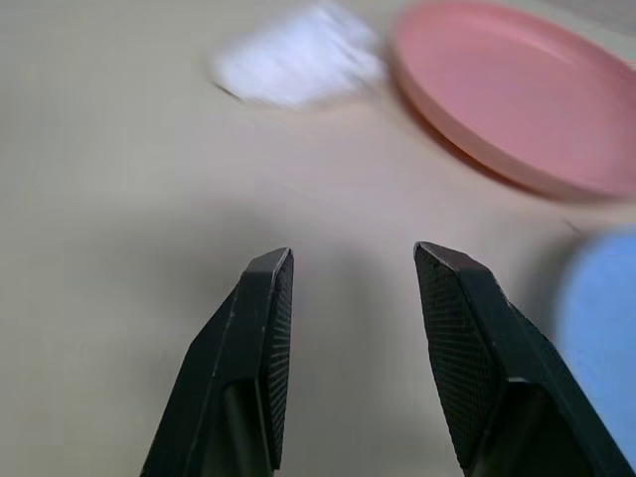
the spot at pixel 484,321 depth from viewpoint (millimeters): 65
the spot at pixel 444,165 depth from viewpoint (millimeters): 215
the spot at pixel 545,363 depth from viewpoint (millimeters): 60
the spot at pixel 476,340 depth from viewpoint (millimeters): 65
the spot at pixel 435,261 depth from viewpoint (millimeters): 86
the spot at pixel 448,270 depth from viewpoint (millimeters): 78
